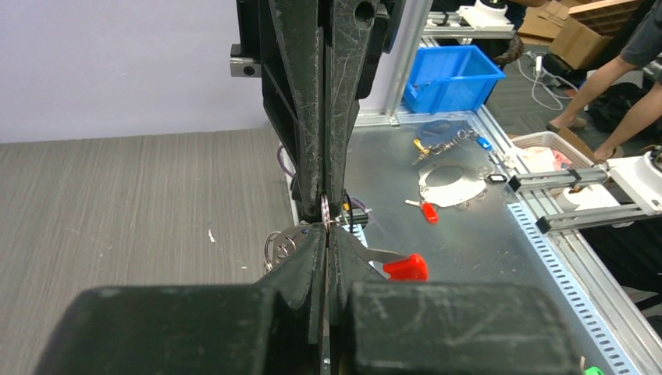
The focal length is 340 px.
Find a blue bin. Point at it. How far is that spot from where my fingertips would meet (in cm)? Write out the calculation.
Where the fingertips would meet: pixel (325, 230), depth ≈ 14.9 cm
Blue bin: pixel (446, 64), depth ≈ 94.8 cm
Ahead = object depth - fingertip depth = 94.8 - 14.9 = 79.9 cm
Right of the fingertips ≈ 33.0 cm
Down from the fingertips ≈ -37.1 cm
Total distance = sqrt(ahead^2 + right^2 + down^2) = sqrt(79.9^2 + 33.0^2 + (-37.1)^2) = 94.1 cm
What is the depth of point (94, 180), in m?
0.659
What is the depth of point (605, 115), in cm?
236.6
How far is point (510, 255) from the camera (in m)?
0.652
